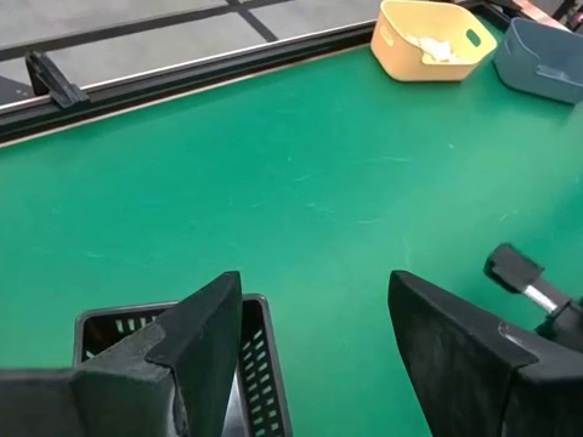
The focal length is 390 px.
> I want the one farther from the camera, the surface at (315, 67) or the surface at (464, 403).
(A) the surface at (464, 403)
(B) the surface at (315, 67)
(B)
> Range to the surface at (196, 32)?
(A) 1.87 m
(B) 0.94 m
(A)
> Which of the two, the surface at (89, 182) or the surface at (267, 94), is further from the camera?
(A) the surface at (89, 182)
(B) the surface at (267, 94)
(B)
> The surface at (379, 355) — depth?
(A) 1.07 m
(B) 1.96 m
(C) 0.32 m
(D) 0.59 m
(C)
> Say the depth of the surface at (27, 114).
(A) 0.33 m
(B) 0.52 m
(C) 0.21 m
(A)
